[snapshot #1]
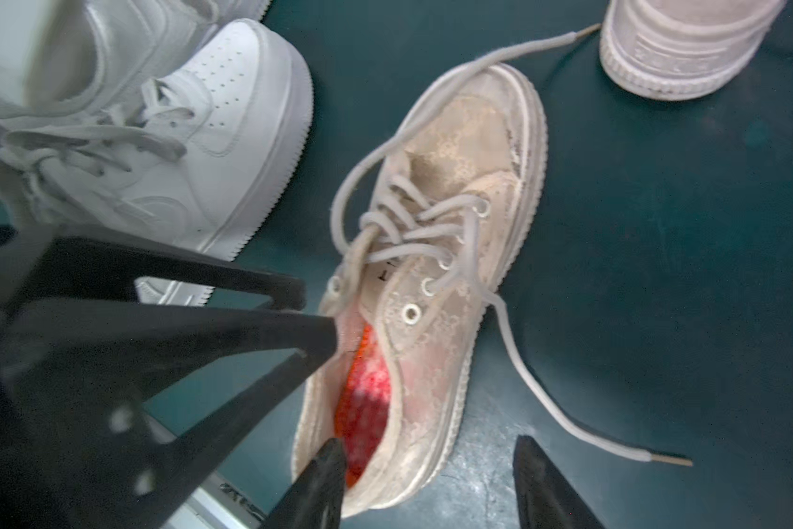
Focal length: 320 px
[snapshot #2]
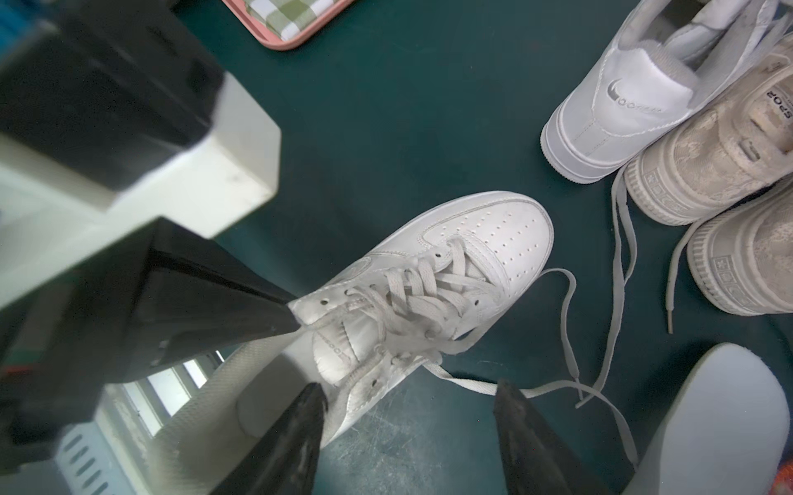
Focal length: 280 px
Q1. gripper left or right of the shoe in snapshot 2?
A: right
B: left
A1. B: left

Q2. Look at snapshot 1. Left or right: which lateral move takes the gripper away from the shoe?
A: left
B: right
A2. A: left

